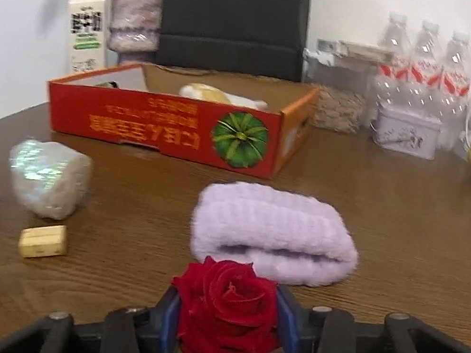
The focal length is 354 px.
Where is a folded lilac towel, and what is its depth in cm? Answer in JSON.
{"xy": [271, 229], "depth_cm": 20.3}
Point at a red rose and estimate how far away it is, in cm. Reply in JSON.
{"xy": [227, 305], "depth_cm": 12.3}
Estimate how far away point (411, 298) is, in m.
0.213
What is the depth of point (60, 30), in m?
0.749
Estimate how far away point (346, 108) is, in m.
0.527
